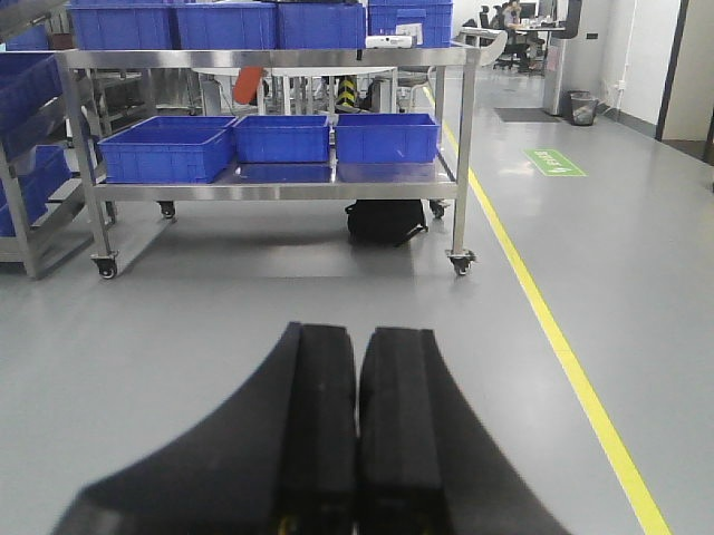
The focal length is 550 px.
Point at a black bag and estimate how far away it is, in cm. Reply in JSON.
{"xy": [385, 221], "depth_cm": 248.2}
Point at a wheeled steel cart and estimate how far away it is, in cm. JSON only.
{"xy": [269, 193], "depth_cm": 210.8}
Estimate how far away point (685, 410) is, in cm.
147.7
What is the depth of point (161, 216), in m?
2.930
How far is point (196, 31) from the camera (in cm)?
199.8
